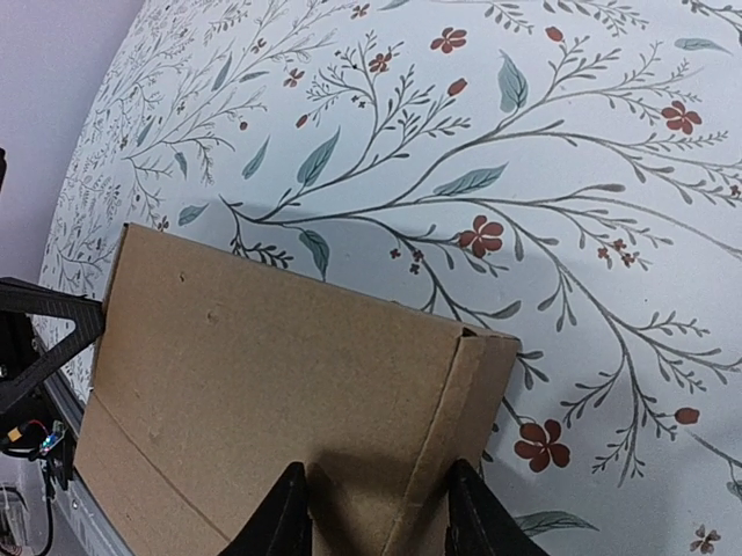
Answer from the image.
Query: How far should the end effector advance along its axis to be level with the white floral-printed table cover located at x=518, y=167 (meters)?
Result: approx. 0.073 m
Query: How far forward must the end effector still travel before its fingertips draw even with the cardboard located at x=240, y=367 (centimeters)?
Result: approx. 2.6 cm
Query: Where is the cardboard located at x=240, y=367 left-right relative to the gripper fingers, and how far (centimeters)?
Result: left: 4.0 cm
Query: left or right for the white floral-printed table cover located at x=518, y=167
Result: right
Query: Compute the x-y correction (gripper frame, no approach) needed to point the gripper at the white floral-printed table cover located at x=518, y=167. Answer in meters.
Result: right: 0.051 m and up: 0.067 m
